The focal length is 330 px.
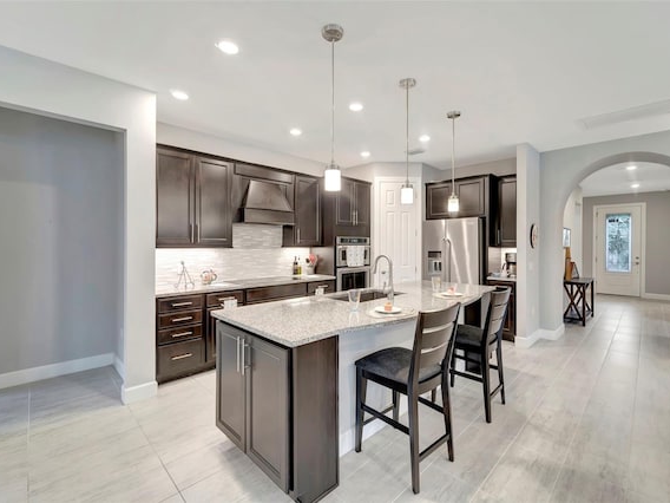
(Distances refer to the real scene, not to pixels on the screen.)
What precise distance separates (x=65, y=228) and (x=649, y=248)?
37.7ft

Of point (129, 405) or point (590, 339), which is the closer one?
point (129, 405)

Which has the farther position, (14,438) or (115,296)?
(115,296)

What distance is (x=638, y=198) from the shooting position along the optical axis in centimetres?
799

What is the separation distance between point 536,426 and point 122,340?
380 centimetres

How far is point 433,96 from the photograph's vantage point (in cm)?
302

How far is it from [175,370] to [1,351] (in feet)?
5.28

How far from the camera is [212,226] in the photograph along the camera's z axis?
153 inches

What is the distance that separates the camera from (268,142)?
177 inches

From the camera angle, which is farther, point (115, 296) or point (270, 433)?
point (115, 296)

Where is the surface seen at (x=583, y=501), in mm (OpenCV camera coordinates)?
(1374, 1378, 1763)

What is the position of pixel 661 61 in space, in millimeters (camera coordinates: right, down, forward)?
(2446, -1417, 2370)

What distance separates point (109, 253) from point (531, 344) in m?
5.48

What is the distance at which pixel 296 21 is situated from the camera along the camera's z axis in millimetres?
2067

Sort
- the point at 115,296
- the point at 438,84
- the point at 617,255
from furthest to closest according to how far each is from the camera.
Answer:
the point at 617,255 > the point at 115,296 > the point at 438,84

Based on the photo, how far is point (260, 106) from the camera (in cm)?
334

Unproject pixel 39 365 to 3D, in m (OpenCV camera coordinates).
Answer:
(-3.00, 1.16, 3.47)

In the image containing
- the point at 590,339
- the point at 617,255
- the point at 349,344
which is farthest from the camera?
the point at 617,255

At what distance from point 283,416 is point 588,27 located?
2.96m

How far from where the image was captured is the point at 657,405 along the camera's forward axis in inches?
109

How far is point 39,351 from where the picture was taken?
3.47 metres

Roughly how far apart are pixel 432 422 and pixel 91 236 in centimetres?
397

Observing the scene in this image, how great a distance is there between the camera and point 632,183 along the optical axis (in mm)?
6851
